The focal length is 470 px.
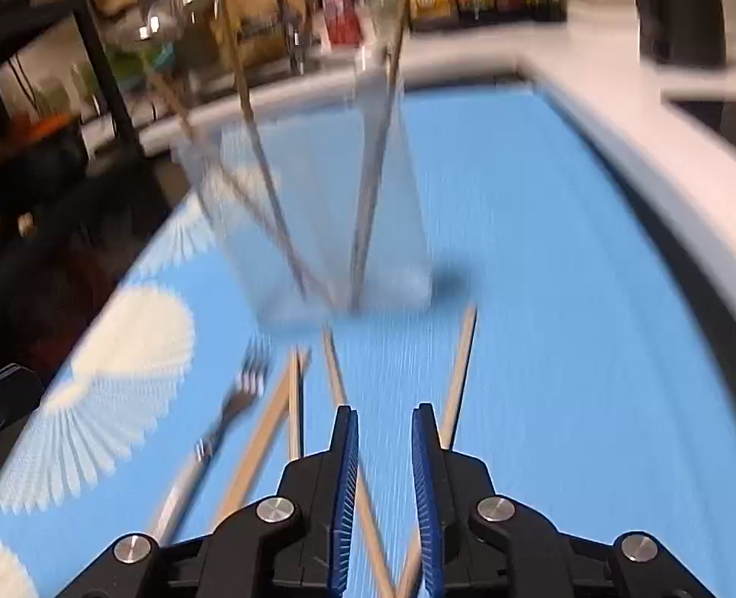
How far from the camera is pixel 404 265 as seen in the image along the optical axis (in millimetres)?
324

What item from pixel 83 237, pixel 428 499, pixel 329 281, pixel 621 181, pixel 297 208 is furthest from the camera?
pixel 83 237

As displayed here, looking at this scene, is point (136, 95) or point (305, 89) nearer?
point (305, 89)

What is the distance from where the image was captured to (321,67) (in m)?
1.196

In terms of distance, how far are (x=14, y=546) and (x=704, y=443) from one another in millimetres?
449

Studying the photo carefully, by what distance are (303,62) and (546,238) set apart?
1.093m

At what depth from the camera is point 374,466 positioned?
0.244 m

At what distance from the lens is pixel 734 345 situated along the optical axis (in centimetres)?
23.6

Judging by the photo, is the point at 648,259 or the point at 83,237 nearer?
the point at 648,259

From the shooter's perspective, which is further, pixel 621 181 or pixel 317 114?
pixel 621 181

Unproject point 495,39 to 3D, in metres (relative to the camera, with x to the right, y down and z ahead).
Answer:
(0.278, -0.580, 0.901)

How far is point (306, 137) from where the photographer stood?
268 millimetres

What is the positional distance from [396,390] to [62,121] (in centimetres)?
84.9

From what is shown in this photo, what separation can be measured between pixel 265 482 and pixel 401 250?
174mm

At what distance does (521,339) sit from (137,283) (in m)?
0.397

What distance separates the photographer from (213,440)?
284 millimetres

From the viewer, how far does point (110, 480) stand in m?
0.273

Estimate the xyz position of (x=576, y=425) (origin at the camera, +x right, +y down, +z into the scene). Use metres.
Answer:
(0.113, 0.068, 0.229)

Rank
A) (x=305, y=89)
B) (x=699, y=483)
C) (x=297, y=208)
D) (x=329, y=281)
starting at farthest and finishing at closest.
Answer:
(x=305, y=89) > (x=329, y=281) > (x=297, y=208) > (x=699, y=483)

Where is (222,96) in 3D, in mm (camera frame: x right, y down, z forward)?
(-440, -609, 1270)

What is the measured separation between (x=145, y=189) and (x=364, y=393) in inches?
35.45

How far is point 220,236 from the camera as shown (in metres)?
0.326

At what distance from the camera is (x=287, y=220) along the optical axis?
0.311 metres
